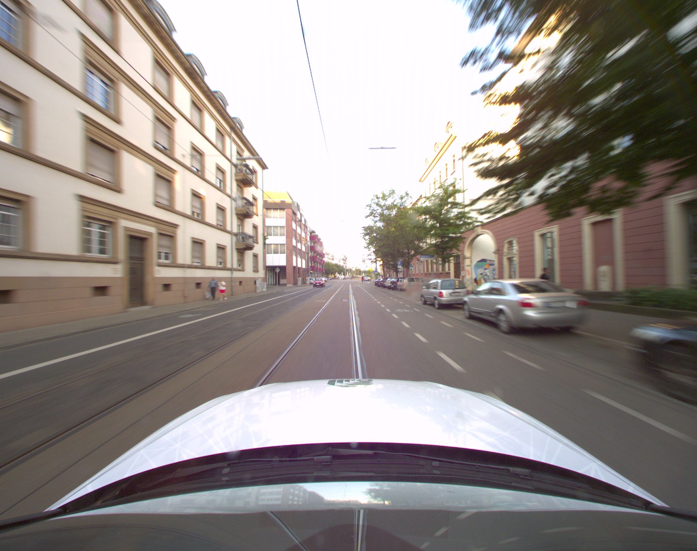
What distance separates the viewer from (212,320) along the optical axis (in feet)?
34.7

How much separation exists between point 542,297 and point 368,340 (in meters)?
4.23

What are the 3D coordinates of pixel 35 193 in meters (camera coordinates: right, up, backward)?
(-10.45, 2.71, -9.15)

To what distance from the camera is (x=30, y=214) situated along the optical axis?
9014 mm

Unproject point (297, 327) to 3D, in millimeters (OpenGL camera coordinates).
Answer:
(-1563, -1568, -8418)

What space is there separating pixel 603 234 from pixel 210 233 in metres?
23.2

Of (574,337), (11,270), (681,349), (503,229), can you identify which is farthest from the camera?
(503,229)

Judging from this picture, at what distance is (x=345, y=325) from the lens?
873cm

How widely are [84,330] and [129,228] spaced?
6.13 m

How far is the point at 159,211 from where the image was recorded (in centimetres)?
1520

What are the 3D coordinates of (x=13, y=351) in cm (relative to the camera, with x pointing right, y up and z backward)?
(-783, -176, -641)

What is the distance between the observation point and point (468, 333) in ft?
24.5

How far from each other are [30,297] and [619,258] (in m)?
21.3

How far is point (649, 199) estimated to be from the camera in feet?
20.5

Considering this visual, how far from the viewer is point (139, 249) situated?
14132mm

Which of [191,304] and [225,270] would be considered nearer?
[191,304]

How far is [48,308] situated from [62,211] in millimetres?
3475

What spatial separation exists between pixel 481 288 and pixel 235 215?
22.8m

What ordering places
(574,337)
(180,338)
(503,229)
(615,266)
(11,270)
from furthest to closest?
(503,229) > (615,266) > (11,270) > (180,338) > (574,337)

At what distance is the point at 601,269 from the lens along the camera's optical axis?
39.0 ft

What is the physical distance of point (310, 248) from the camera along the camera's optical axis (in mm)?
76578

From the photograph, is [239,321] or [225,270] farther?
[225,270]

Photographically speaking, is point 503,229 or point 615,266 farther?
point 503,229
